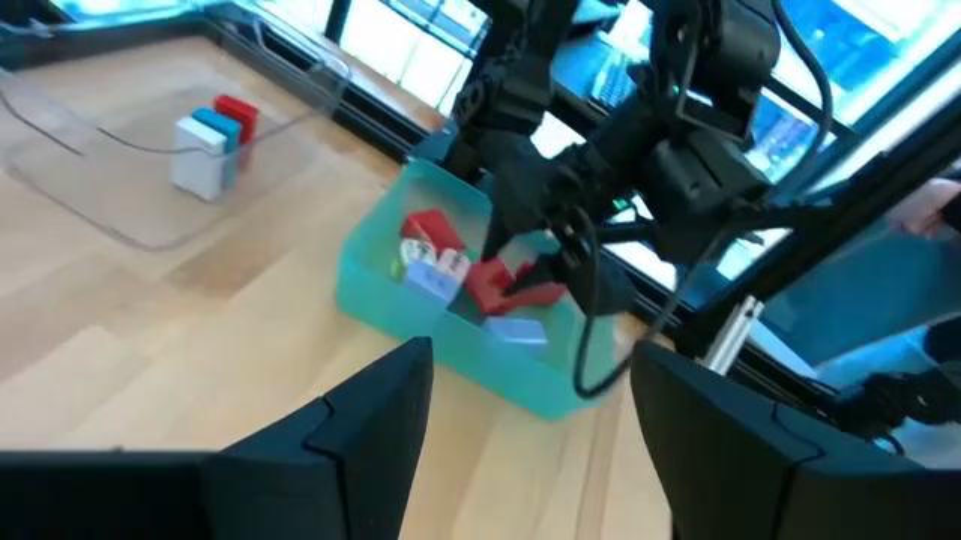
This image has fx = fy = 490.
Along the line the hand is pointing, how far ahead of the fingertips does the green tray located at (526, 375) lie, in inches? 10.5 in
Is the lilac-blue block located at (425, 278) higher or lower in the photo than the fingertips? higher
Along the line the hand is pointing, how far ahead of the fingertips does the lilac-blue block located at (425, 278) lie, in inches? 11.6 in
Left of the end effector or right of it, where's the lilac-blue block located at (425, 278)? left
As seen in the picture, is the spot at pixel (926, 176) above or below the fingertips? above
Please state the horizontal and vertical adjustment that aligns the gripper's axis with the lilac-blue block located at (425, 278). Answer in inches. left: 2.4 in, then down: 3.5 in
